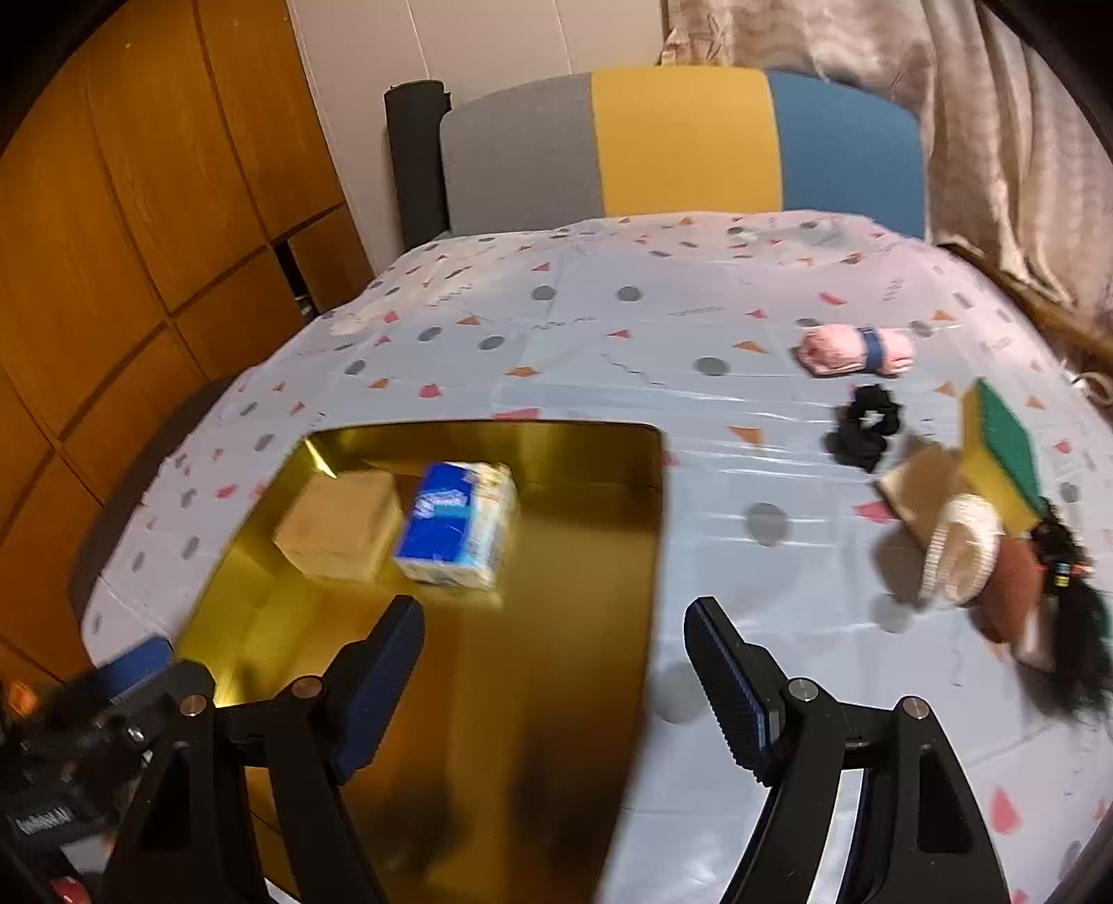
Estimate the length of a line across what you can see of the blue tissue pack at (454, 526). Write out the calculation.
Real span ≈ 7.5 cm
Edge pixels: (440, 585), (470, 463)
Span in the image = √((470 - 440)² + (585 - 463)²) = 126 px
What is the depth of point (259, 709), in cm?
6.1
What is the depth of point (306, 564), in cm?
24.5
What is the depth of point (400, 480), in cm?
31.0
